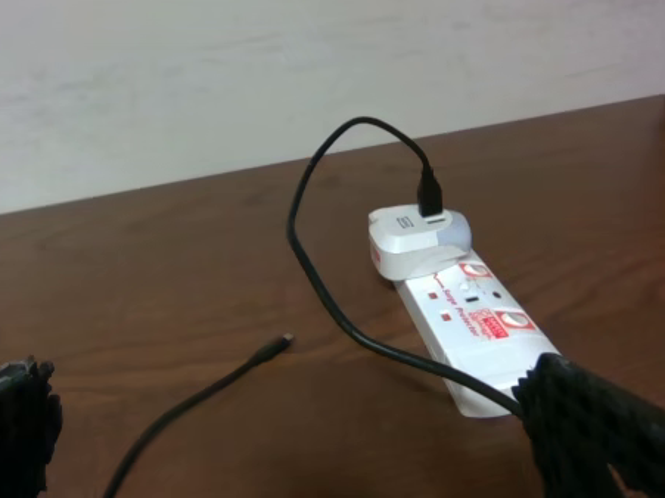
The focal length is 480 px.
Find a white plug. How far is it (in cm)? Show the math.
Pixel: (418, 245)
Edge pixels: (372, 247), (470, 232)
Size in pixels = √((470 - 372)² + (247 - 232)²) = 99 px
Physical size ≈ 6.9 cm
Distance = focal length · physical size / size in pixels = 480 · 6.9 / 99 = 33.5 cm
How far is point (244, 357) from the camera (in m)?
0.34
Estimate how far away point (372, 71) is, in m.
0.57
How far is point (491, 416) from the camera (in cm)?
26.6
